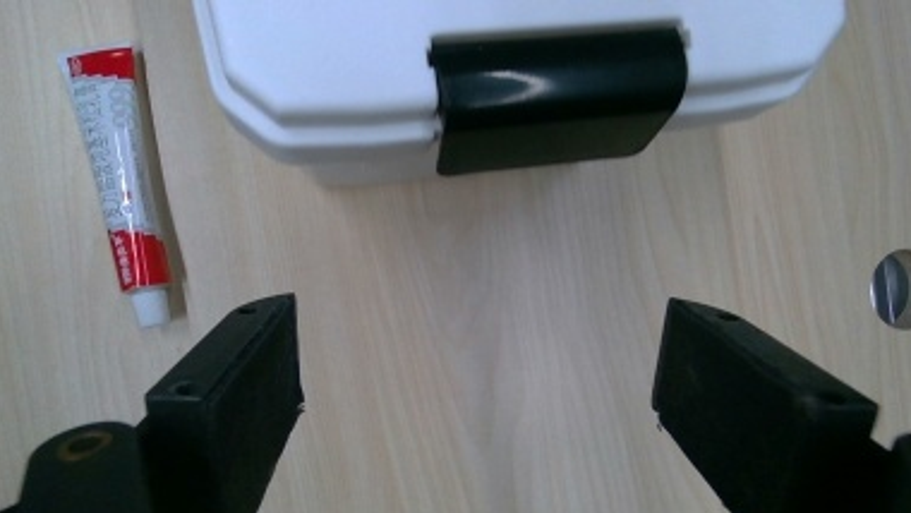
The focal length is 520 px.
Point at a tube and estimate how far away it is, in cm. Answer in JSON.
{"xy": [99, 70], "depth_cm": 24.1}
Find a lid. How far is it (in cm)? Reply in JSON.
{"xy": [149, 300], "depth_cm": 23.9}
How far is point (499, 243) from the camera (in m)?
0.282
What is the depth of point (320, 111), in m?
0.125
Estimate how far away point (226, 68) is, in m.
0.121
